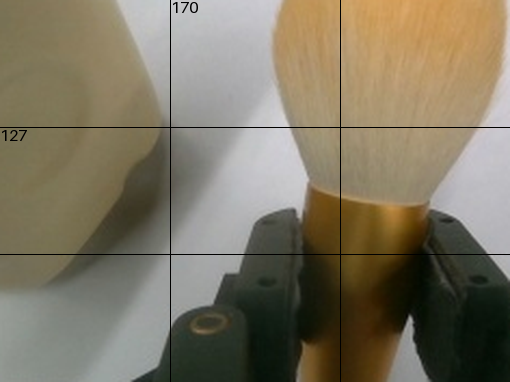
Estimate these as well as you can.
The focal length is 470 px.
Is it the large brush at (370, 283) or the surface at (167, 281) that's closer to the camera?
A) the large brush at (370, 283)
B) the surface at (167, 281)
A) the large brush at (370, 283)
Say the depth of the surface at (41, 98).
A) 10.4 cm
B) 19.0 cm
A) 10.4 cm
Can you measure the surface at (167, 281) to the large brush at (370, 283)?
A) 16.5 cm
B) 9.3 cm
B) 9.3 cm
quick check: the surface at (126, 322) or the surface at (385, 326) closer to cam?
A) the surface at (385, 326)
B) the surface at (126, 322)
A) the surface at (385, 326)
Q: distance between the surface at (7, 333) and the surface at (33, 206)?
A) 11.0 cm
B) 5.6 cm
B) 5.6 cm
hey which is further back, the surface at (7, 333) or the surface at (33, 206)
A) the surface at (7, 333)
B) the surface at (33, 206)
A) the surface at (7, 333)
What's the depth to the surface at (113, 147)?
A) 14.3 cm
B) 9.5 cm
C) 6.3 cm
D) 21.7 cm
A) 14.3 cm
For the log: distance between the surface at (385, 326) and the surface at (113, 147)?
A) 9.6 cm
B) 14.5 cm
A) 9.6 cm
